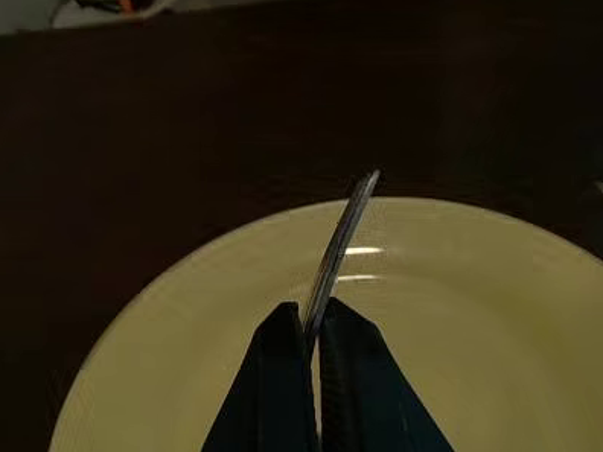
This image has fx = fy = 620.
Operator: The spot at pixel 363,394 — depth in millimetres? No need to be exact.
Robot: 82 mm
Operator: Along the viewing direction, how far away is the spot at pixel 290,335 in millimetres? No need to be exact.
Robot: 93 mm
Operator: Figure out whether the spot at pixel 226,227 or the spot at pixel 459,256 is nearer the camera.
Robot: the spot at pixel 459,256
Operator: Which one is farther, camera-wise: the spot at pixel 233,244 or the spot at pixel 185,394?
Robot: the spot at pixel 233,244
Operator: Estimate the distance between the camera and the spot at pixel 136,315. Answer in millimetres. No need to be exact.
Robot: 241 mm
